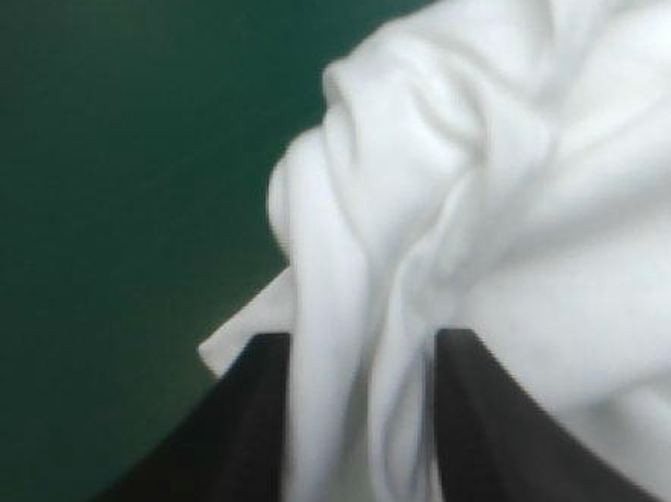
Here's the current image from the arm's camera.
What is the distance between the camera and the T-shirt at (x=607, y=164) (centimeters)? The T-shirt at (x=607, y=164) sits about 12.9 cm away.
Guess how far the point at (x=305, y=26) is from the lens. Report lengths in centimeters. Somewhere near 18.1 cm.
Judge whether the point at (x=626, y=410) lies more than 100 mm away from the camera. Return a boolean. true
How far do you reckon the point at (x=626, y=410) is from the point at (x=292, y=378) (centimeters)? approx 6.7 cm
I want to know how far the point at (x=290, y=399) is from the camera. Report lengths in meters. The depth is 0.114 m.
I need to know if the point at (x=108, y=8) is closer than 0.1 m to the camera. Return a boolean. false
